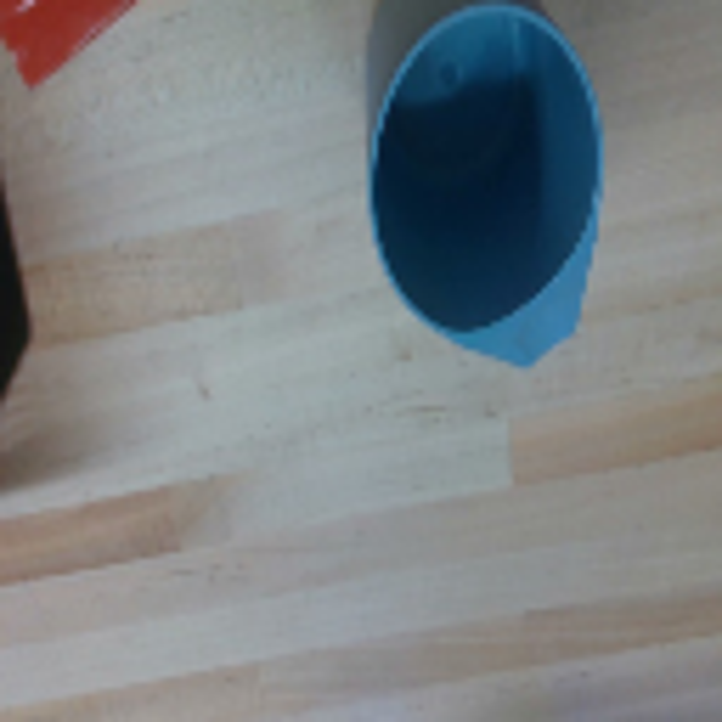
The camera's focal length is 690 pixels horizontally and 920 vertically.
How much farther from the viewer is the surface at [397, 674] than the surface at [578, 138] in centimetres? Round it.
20 centimetres
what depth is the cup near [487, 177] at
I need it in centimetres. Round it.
33 centimetres
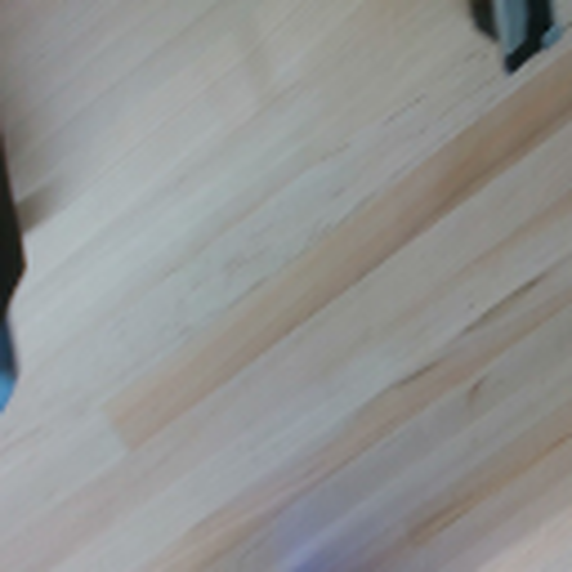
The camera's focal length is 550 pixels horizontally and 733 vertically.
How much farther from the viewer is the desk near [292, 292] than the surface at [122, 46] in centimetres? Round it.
8 centimetres
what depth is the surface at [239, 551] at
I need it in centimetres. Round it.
43 centimetres
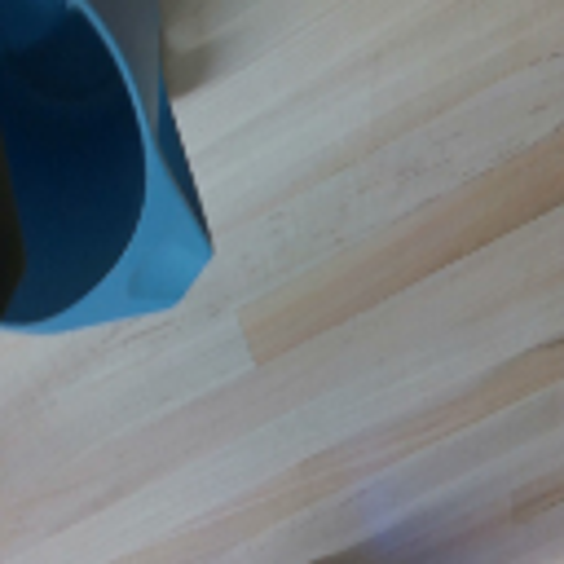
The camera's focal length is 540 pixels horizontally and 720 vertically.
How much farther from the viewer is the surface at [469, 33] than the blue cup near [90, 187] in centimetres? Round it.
4 centimetres
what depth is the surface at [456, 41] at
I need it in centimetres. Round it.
25 centimetres
